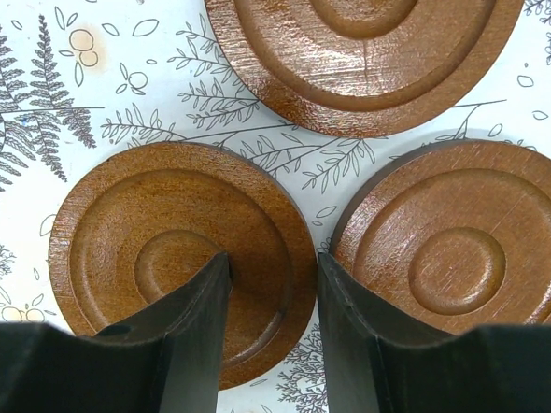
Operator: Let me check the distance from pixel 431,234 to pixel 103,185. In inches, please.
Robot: The distance is about 5.2 in.
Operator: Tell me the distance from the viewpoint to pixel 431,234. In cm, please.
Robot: It's about 14.9 cm away.
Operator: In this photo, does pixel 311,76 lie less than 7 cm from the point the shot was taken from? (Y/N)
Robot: N
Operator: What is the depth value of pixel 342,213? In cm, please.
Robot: I'd say 15.4 cm.
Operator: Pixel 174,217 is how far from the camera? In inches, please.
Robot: About 5.7 in from the camera.
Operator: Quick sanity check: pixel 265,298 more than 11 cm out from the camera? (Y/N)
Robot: Y
